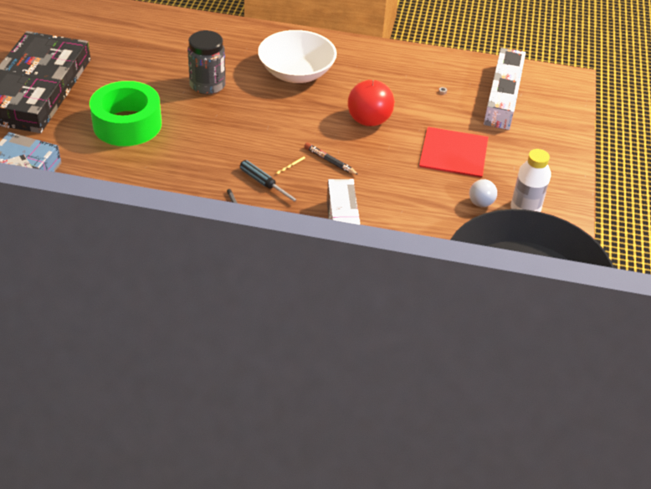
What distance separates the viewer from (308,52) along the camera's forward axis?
1.780 metres

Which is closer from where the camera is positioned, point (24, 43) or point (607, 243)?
point (24, 43)

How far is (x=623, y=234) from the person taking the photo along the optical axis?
2.714 metres

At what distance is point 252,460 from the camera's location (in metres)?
0.891

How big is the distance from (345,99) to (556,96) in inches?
14.91

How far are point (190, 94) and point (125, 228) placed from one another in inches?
40.32

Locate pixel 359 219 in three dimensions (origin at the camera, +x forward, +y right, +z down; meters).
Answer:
(1.495, 0.052, -0.038)

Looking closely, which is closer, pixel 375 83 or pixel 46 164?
pixel 46 164

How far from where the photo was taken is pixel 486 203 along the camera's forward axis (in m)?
1.505

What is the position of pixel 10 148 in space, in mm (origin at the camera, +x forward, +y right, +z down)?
(1514, -487, -148)

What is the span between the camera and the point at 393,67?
5.850 feet

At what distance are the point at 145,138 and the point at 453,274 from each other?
1016 millimetres

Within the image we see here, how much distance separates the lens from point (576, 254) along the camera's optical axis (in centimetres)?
144.2

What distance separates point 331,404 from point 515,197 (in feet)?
2.576

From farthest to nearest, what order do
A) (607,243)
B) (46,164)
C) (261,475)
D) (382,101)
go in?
(607,243)
(382,101)
(46,164)
(261,475)

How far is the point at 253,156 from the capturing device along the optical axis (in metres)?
1.587

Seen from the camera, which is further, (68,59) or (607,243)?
(607,243)

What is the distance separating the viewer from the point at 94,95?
1.604m

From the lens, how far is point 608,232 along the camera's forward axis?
2715mm

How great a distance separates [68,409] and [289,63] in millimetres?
1013

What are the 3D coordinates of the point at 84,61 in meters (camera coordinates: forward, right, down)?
(1.725, -0.425, -0.322)

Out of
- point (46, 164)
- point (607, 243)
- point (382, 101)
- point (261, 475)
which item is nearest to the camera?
point (261, 475)

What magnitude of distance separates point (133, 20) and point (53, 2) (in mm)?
168
